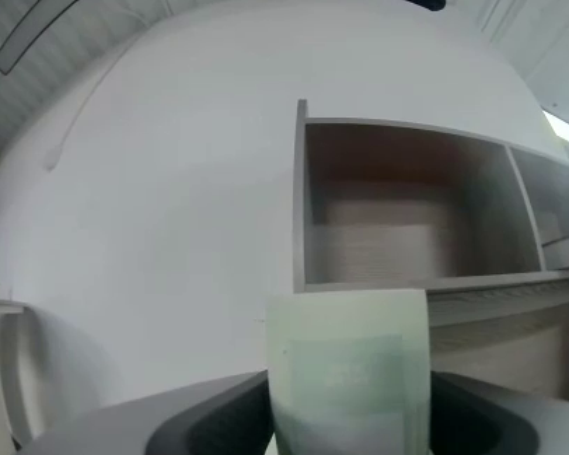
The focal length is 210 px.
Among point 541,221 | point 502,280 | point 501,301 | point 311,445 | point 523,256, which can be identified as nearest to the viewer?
point 311,445

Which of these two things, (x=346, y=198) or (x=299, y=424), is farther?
(x=346, y=198)

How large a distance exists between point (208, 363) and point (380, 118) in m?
0.586

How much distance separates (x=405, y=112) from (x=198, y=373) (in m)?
0.676

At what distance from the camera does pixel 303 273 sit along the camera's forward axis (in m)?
0.193

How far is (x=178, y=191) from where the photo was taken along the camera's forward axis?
1.478 ft

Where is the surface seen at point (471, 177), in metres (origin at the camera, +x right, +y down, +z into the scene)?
(0.324, -0.111, 0.289)

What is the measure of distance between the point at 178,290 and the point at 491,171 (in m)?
0.569

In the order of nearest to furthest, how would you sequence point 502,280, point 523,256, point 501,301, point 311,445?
1. point 311,445
2. point 502,280
3. point 523,256
4. point 501,301

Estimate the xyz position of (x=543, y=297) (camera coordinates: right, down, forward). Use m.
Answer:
(0.480, 0.108, 0.192)

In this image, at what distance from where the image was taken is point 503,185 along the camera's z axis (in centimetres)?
21.2

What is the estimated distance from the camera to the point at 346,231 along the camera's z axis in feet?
1.108

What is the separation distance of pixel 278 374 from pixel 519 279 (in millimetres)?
276

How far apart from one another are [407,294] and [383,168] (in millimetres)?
318

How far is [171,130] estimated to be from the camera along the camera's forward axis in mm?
537

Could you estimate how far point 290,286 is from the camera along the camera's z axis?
32.9 cm

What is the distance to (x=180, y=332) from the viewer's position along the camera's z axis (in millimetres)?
341

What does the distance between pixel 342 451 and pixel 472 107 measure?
2.441 feet

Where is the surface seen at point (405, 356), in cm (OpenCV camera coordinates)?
(3.6, 4.0, 5.0)

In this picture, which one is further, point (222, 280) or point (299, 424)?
point (222, 280)

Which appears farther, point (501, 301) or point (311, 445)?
point (501, 301)

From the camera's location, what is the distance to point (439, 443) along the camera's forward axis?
0.037 meters

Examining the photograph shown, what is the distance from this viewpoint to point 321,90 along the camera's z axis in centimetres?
49.2
